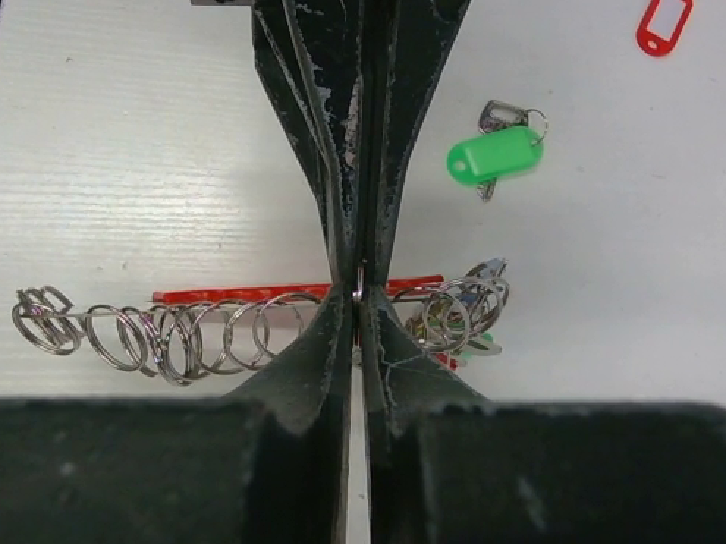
Input: To back the gripper away from the red tag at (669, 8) along the image's horizontal axis, should it move left or right?
Output: left
Input: When the red tag is moved to the green-tagged key, is the motion up or down in the image?
Output: down
Input: Should the gripper move right or left so that it ends up farther from the green-tagged key?
Output: left
